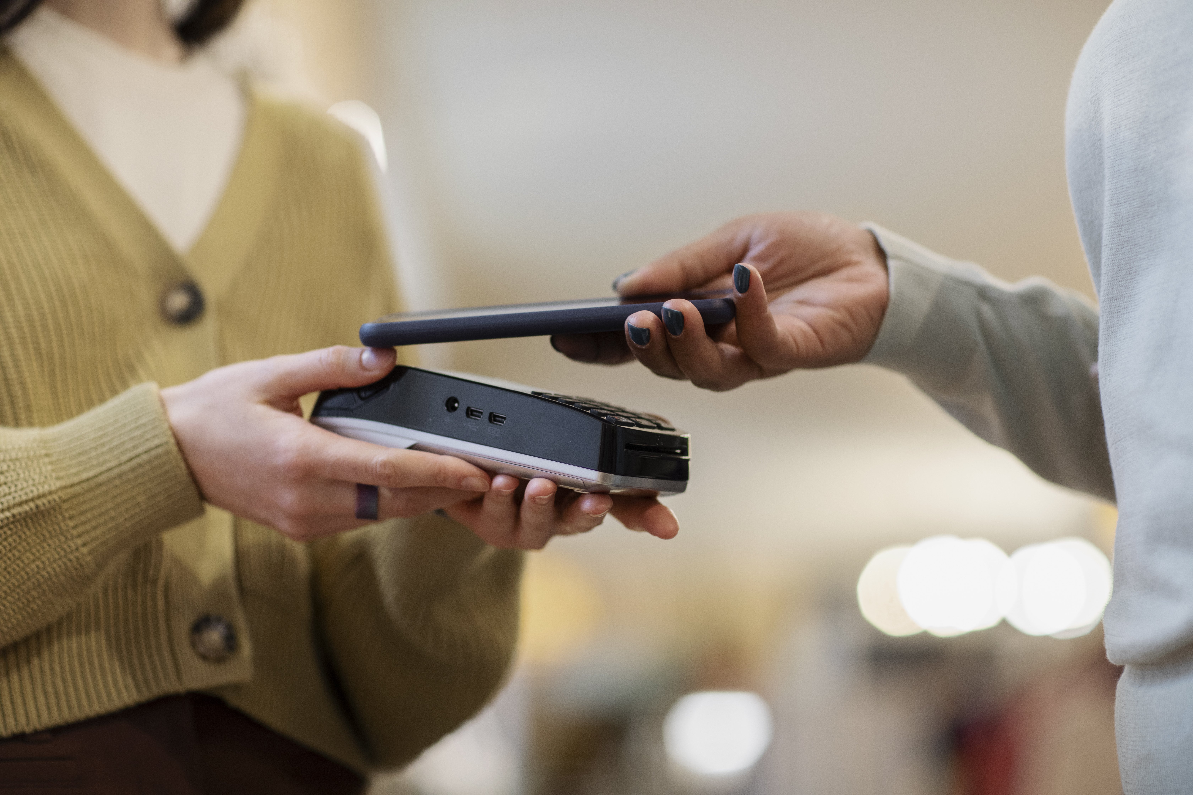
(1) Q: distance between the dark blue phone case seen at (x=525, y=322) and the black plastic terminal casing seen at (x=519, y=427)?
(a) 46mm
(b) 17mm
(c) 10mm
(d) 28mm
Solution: (a)
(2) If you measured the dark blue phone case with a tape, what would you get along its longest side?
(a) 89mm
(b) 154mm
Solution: (b)
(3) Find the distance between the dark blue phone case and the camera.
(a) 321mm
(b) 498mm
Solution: (b)
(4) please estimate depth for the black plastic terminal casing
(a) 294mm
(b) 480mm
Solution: (b)
